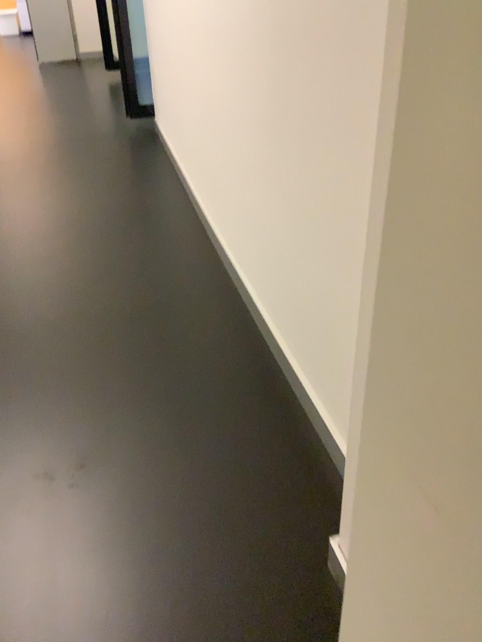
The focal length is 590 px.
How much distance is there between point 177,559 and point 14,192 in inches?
102

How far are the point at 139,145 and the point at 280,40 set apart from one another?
270cm

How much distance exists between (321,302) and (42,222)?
191 centimetres

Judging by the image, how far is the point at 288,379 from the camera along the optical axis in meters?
1.77

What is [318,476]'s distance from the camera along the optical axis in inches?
57.2

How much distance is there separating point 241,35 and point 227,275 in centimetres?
90

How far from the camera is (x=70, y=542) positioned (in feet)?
4.35

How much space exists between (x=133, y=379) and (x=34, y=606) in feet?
2.43

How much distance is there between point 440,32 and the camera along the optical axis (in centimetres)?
40

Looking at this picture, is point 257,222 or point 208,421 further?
point 257,222

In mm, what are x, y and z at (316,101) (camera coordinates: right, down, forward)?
(159, -467, 1247)

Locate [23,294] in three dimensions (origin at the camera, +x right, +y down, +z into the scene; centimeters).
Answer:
(-85, -10, 230)

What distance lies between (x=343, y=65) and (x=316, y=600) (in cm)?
104

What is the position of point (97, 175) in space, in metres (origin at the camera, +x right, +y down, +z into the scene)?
(-0.84, -0.85, 3.44)

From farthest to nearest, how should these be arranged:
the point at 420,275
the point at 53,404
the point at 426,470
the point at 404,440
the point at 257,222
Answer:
the point at 257,222 > the point at 53,404 > the point at 404,440 > the point at 426,470 > the point at 420,275

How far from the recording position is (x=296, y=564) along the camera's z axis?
1.25 m

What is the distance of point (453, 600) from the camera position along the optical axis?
0.51 metres

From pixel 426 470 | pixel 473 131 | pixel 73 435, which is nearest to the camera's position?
pixel 473 131

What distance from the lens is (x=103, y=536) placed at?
4.38 feet

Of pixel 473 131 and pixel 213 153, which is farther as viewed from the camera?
pixel 213 153

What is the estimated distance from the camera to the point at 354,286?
3.95 feet

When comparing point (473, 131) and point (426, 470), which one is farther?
point (426, 470)

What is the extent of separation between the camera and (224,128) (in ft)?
6.84
